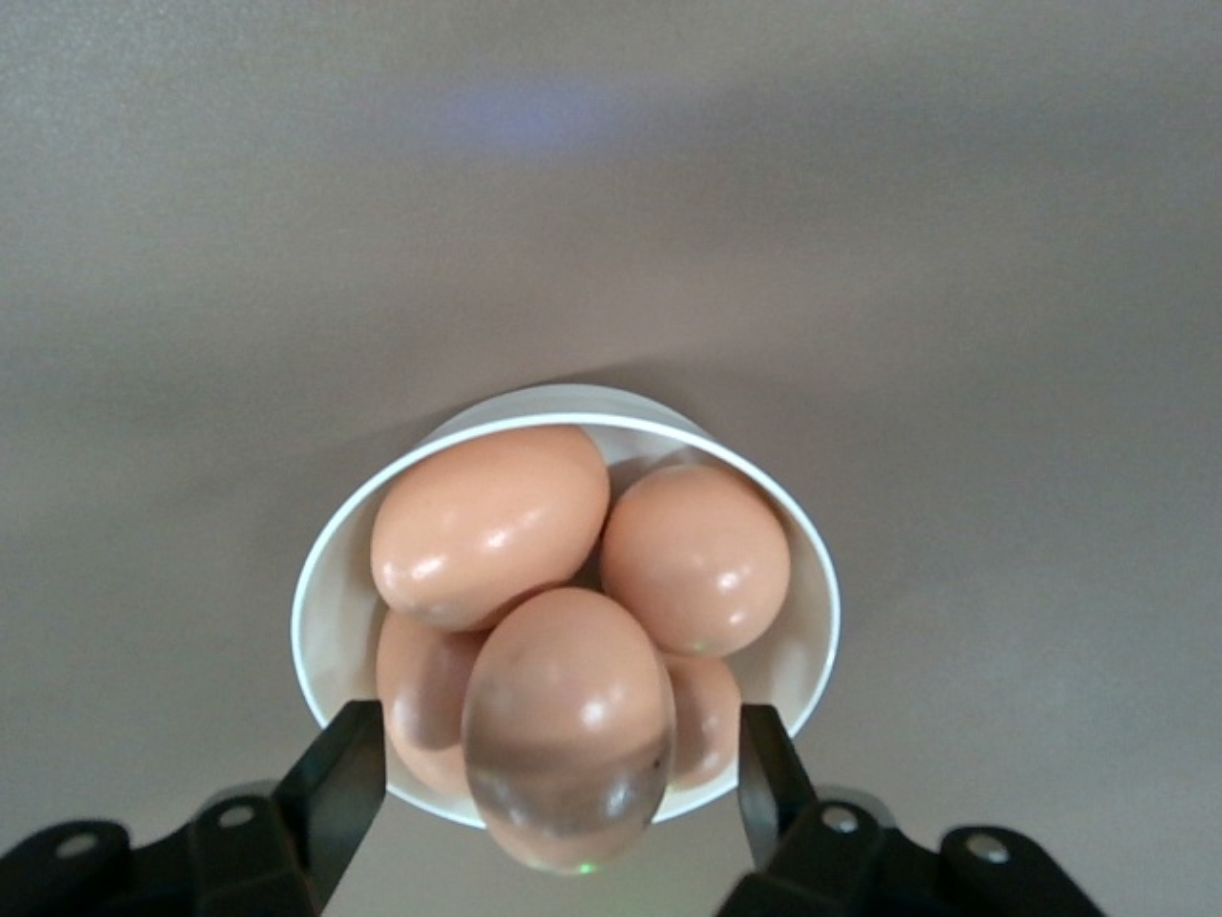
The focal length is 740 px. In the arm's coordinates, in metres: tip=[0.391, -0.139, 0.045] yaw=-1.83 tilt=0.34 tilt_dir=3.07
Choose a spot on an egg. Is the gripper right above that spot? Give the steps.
Egg: pixel (569, 719)
Where the gripper would land: (567, 730)
Gap right in the image ~ 0.001 m
Gap up in the image ~ 0.023 m
Image right, in the arm's axes = (cos(yaw), sin(yaw)) = (cos(-1.83), sin(-1.83)) = (-0.256, -0.967)
Image up, in the arm's axes = (-sin(yaw), cos(yaw)) = (0.967, -0.256)
Move = gap right * image right + gap up * image up = 0.001 * (-0.256, -0.967) + 0.023 * (0.967, -0.256) = (0.022, -0.007) m
Target = tip + move = (0.391, -0.139) + (0.022, -0.007) = (0.413, -0.146) m
Distance to move = sqrt(0.022**2 + (-0.007)**2) = 0.023 m
Lined up (within 0.02 m)? 0.023 >= 0.02, so no
